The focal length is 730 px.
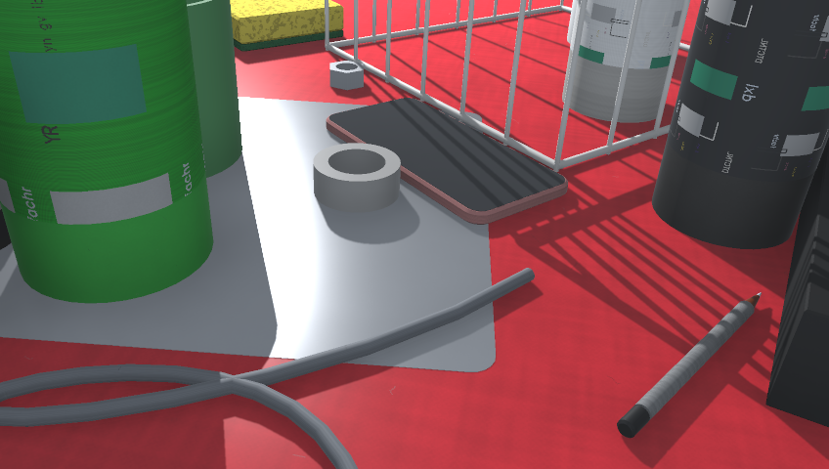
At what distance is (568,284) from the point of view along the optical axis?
345mm

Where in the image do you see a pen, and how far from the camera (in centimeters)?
(685, 368), 28.7 centimeters

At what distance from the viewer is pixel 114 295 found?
0.32 m

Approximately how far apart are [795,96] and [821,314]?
0.417ft

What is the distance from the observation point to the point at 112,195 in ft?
0.96

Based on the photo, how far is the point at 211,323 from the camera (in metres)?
0.31

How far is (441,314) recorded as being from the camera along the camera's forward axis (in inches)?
12.24

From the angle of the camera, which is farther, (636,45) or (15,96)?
(636,45)

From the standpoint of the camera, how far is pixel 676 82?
603mm

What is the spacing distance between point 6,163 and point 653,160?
1.198 feet

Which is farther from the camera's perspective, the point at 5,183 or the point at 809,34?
the point at 809,34

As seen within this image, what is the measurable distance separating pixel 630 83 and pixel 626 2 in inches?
2.20

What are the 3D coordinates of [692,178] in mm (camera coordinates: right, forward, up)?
(145, 377, 29)

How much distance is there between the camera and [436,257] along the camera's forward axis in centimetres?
36.0

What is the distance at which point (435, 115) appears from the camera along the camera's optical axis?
49.4cm

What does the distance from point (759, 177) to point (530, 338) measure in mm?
150

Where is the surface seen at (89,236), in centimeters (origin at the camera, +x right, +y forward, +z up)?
(-13.4, 29.9, -0.1)

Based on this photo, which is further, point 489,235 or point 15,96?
point 489,235
